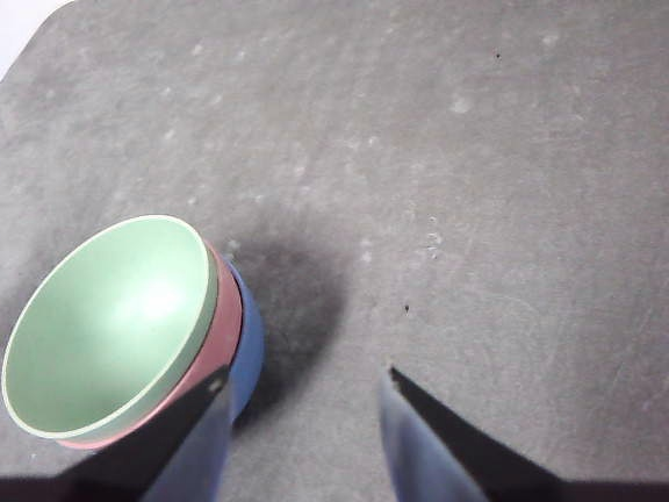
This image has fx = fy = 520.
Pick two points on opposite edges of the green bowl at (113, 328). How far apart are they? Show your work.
Real size: about 14.3 cm
Edge pixels: (33, 433), (189, 225)
Size in pixels = sqrt((189 - 33)^2 + (433 - 225)^2) = 260 px
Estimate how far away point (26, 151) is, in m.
0.692
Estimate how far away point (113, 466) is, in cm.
8.2
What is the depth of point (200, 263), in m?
0.359
